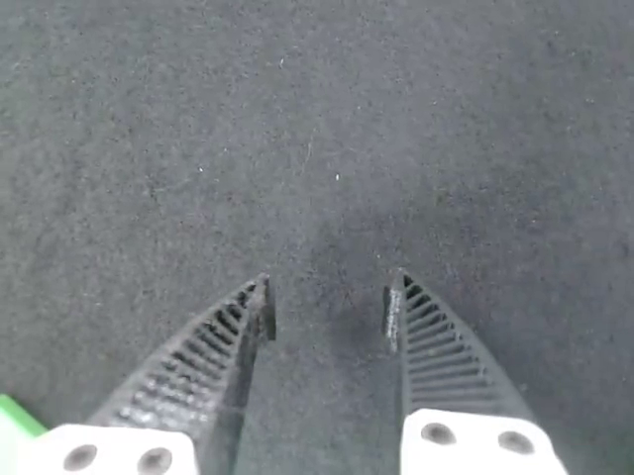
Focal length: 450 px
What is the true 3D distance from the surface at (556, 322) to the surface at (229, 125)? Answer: ~13.4 centimeters
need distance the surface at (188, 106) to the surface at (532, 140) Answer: ~12.6 centimeters
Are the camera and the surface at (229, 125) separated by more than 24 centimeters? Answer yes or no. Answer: no
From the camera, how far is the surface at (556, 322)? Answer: It's roughly 15.4 centimeters from the lens.
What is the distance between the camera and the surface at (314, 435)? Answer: About 15.0 centimeters.
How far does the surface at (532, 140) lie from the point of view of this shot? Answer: About 16.3 centimeters.
